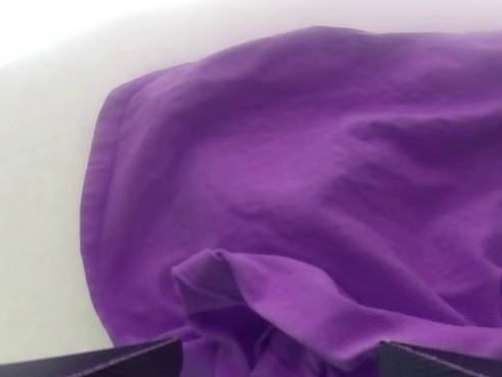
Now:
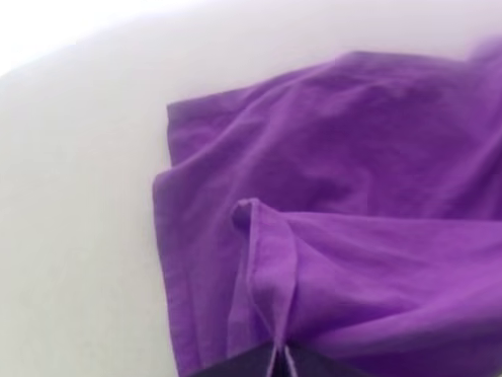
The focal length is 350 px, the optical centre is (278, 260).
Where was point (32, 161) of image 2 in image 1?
[5, 197]
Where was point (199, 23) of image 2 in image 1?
[212, 26]
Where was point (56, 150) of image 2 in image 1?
[31, 186]
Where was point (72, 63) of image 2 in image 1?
[57, 70]
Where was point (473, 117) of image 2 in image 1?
out of view
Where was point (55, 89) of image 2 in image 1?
[35, 103]
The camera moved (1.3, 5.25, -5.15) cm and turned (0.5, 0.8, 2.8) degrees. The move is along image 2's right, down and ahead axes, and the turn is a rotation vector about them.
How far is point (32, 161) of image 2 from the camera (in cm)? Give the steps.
Same point in image 1: (5, 197)
Lens distortion: too large to triangulate
Depth ≈ 24.2 cm
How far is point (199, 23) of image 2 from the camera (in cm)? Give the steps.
Same point in image 1: (212, 26)
Lens distortion: too large to triangulate
Depth ≈ 29.0 cm
